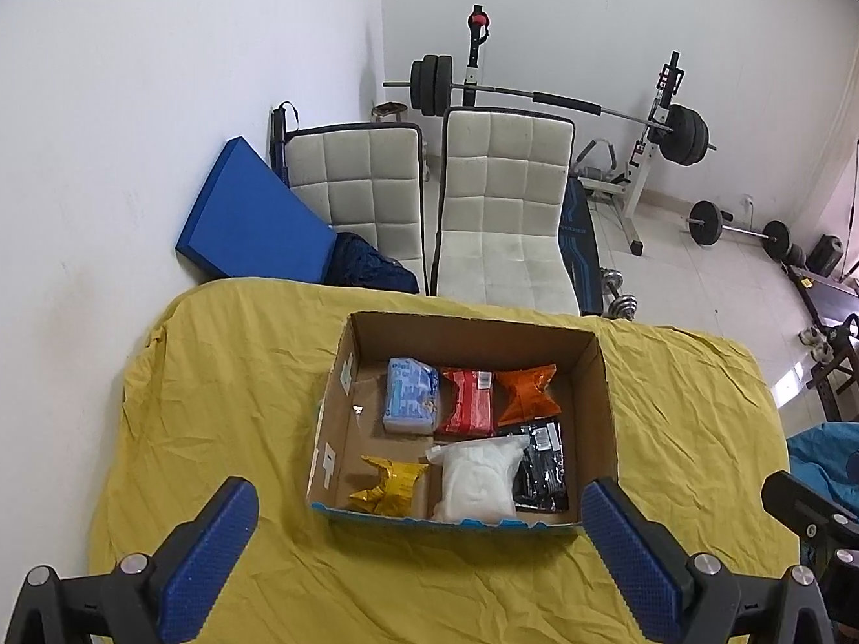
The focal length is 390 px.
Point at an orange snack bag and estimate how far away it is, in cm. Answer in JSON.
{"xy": [531, 401], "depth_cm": 49.3}
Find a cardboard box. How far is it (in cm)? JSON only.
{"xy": [348, 430], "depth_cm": 52.7}
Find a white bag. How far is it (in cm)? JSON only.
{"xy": [477, 467], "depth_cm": 43.9}
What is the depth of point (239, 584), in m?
0.40
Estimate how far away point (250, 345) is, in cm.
59.8
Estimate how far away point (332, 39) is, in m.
1.03
